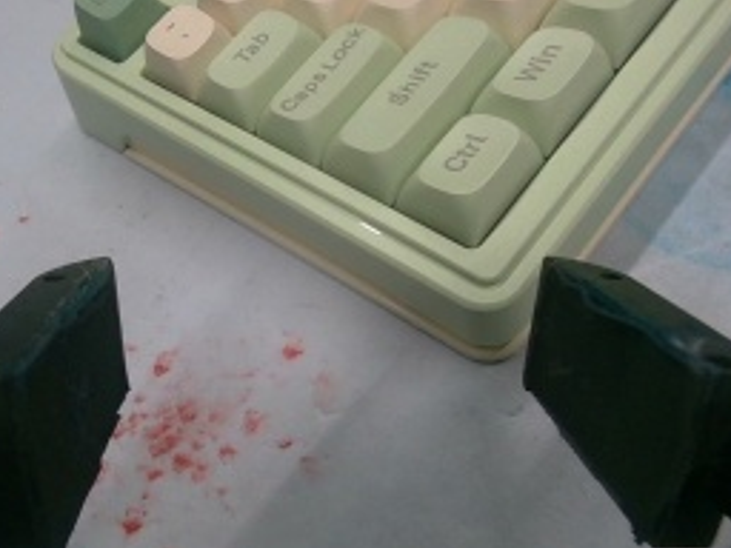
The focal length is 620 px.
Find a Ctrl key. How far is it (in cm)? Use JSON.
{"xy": [469, 181], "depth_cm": 10.8}
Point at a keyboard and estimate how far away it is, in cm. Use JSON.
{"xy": [429, 135], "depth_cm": 11.8}
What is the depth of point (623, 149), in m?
0.112
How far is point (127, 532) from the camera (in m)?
0.131
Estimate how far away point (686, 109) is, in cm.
12.4
